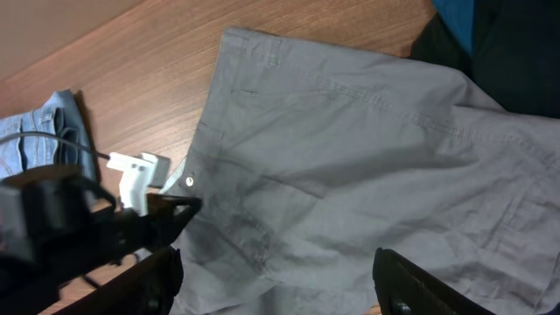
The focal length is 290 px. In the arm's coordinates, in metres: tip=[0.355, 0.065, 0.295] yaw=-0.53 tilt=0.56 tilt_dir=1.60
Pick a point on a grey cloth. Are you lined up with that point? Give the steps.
Grey cloth: at (359, 156)
Going straight down, the gripper lands at: (350, 191)
Error right in the image ~ 0.012 m
Error up in the image ~ 0.047 m
Image right, in the arm's axes = (cos(yaw), sin(yaw)) = (cos(-0.53), sin(-0.53)) = (0.863, -0.506)
Image up, in the arm's axes = (-sin(yaw), cos(yaw)) = (0.506, 0.863)
Move = error right * image right + error up * image up = 0.012 * (0.863, -0.506) + 0.047 * (0.506, 0.863) = (0.034, 0.034) m
New position = tip + move = (0.355, 0.065) + (0.034, 0.034) = (0.389, 0.099) m
Distance to move = sqrt(0.034**2 + 0.034**2) = 0.048 m
Lined up (within 0.02 m)? 0.048 >= 0.02, so no
